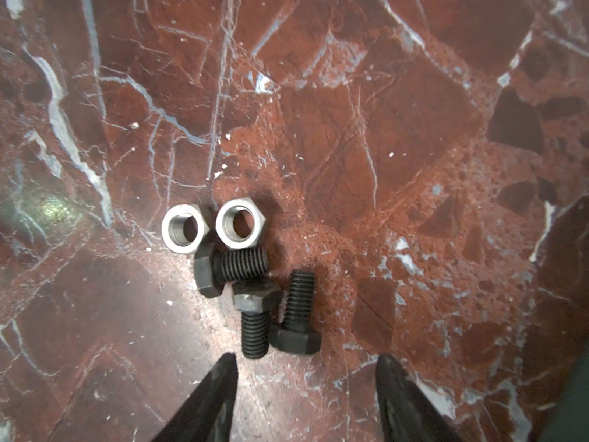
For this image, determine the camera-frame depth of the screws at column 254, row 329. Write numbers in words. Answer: Five inches
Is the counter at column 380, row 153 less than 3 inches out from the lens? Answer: No
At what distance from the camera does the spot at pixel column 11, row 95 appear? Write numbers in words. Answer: Seven inches
